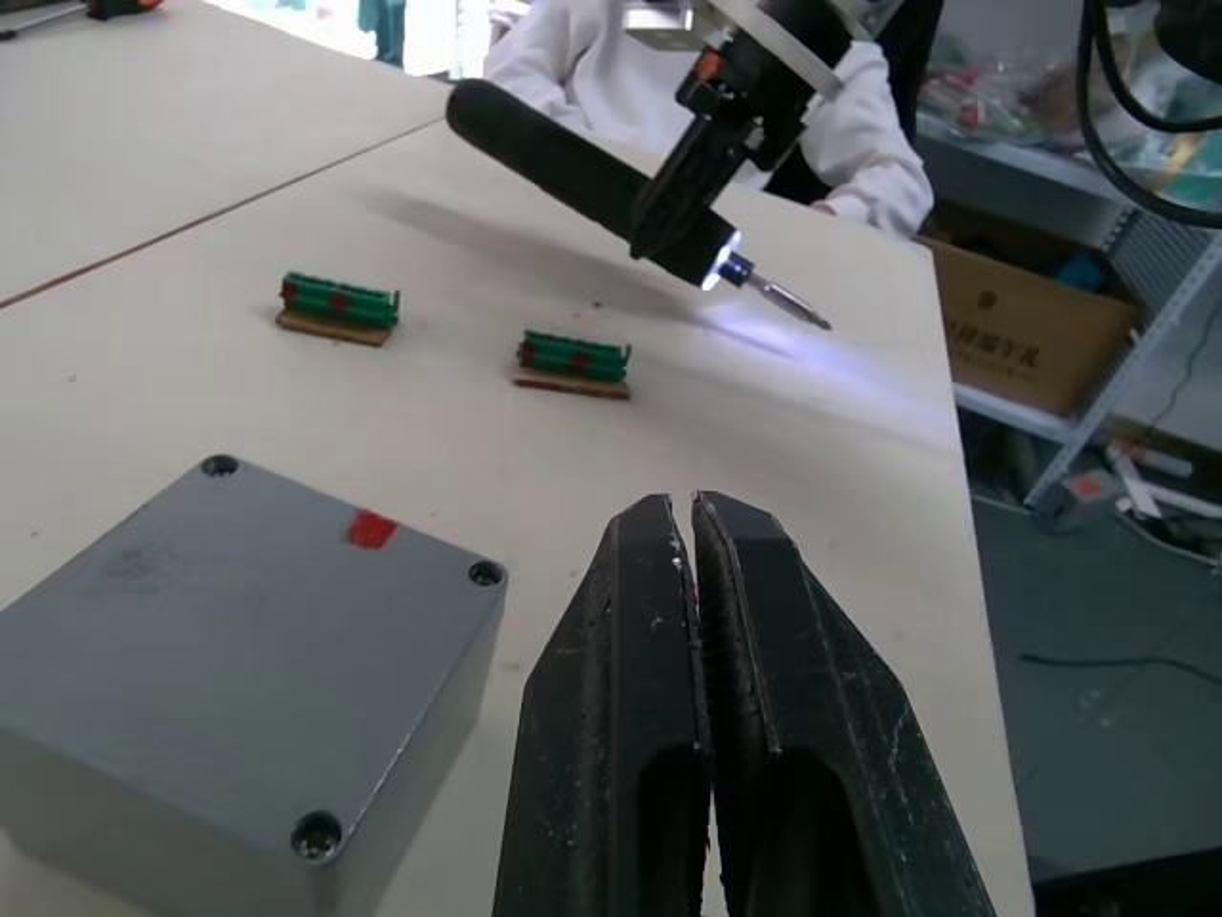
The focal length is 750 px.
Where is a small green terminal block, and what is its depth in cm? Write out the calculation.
Pixel: (541, 352)
Endpoints: (518, 348), (627, 365)
Size in the image = √((627 − 518)² + (365 − 348)²) = 110 px
Physical size ≈ 4.9 cm
Depth = focal length × physical size / size in the image = 750 × 4.9 / 110 = 33.4 cm
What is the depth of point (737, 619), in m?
0.070
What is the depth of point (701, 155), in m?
0.356
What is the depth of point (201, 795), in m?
0.117
